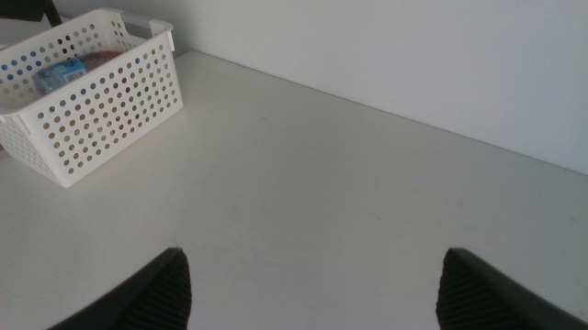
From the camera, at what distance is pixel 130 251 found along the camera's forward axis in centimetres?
49.9

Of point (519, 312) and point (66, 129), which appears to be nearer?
point (519, 312)

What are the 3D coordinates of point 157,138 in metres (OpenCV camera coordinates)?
(-0.210, -0.046, 0.671)

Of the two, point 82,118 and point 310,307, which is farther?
point 82,118

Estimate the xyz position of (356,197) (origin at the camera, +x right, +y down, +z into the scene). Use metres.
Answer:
(0.091, 0.040, 0.546)

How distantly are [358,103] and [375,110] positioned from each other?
0.033m

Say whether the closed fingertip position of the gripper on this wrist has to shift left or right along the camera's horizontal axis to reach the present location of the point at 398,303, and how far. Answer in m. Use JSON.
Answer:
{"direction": "right", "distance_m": 0.106}

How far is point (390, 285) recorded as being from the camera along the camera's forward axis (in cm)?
44.5

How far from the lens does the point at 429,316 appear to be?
16.38 inches

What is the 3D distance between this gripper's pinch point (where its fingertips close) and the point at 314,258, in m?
0.366

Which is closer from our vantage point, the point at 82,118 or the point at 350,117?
the point at 82,118

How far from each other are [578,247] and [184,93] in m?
0.646

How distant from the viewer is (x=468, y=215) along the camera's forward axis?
20.10 inches

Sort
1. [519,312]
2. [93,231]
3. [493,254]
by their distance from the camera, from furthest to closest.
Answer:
[93,231], [493,254], [519,312]

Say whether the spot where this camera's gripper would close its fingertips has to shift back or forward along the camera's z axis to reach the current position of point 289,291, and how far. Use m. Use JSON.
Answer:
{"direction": "forward", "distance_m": 0.327}

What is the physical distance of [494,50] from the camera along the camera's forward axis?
1.714ft

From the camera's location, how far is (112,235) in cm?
52.1

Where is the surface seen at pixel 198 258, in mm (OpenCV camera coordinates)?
(-104, 108, 485)

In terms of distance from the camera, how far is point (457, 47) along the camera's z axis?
1.798ft

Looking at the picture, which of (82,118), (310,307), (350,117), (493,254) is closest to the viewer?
(310,307)

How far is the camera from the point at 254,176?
0.590 m

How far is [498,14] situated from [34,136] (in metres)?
0.579

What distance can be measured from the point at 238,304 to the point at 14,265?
278mm

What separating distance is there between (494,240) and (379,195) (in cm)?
14.2

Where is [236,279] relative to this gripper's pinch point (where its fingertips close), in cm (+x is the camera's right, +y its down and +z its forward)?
(-6.5, 9.3, 34.4)

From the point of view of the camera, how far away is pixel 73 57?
70.3 centimetres

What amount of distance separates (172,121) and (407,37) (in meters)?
0.398
